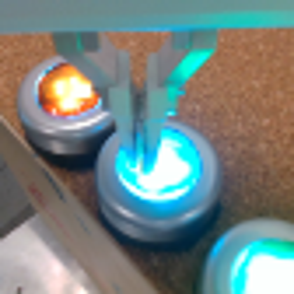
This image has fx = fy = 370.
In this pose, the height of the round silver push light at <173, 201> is 45 mm.
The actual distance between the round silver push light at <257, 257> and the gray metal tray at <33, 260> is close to 581 mm.
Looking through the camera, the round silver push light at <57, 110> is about 215 mm away.
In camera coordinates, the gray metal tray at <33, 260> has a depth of 664 mm.
